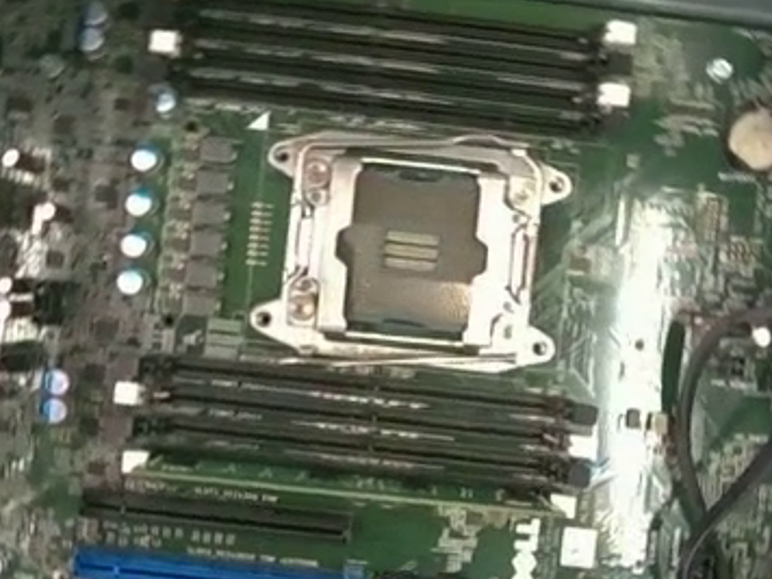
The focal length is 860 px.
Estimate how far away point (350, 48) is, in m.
0.292
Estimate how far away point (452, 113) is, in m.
0.292
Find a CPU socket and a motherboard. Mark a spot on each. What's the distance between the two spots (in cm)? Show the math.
CPU socket: pixel (410, 259), depth ≈ 29.2 cm
Motherboard: pixel (348, 252), depth ≈ 29.1 cm
Difference across the image ≈ 2.1 cm
Depth difference = 29.2 - 29.1 = 0.1 cm
Distance = √(difference across the image² + depth difference²) = √(2.1² + 0.1²) = 2.1 cm
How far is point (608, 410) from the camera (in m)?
0.294
